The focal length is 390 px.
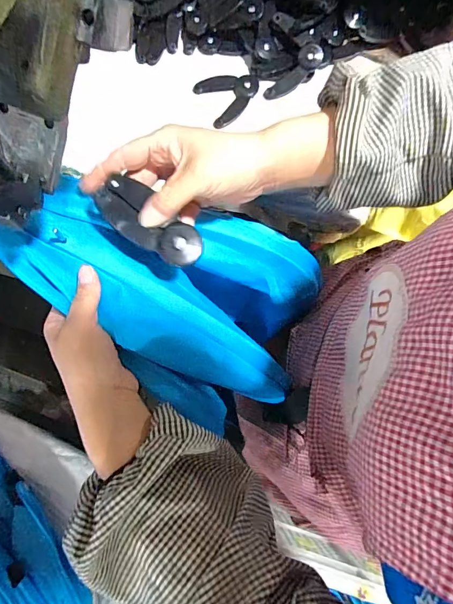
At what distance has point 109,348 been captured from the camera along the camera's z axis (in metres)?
0.282

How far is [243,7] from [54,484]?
2.253 feet

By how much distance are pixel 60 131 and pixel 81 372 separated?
0.154 metres

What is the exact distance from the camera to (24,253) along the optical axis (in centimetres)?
28.0

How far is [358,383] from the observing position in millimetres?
289

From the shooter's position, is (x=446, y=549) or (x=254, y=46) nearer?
(x=446, y=549)

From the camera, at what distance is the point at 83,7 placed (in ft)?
0.547

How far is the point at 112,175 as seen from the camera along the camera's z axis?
0.295 meters

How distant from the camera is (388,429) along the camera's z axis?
22.1 centimetres

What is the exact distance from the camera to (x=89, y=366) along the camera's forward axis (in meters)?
0.267

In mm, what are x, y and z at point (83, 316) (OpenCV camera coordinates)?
(-107, 11, 281)

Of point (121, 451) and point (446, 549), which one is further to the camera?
point (121, 451)

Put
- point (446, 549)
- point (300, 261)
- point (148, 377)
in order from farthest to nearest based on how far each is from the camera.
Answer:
point (300, 261) > point (148, 377) > point (446, 549)

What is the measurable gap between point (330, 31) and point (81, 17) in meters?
0.511

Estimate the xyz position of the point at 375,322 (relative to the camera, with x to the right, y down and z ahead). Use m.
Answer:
(0.110, 0.016, 0.296)

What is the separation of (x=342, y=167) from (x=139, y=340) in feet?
0.668

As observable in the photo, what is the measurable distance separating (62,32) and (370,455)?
26.6 cm

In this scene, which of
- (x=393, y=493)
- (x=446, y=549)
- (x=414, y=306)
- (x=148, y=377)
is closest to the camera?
(x=446, y=549)

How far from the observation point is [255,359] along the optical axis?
37.0 centimetres

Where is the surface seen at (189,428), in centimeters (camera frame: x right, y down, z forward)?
(-2.7, 8.8, 26.4)

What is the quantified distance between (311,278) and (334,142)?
17.7 centimetres

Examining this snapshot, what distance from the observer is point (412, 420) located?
211 mm

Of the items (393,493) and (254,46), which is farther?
(254,46)
